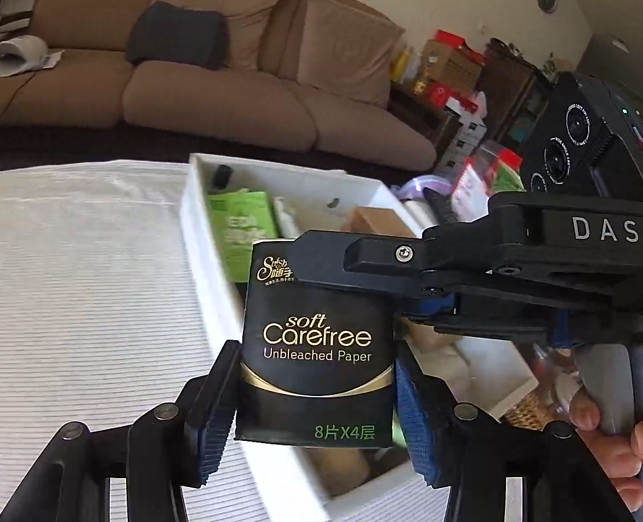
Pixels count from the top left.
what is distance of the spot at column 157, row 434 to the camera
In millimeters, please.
64

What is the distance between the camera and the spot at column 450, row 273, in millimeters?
88

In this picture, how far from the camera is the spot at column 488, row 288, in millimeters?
88

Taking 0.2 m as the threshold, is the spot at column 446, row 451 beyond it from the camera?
No

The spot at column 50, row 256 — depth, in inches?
11.7

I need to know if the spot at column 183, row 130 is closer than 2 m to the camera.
Yes

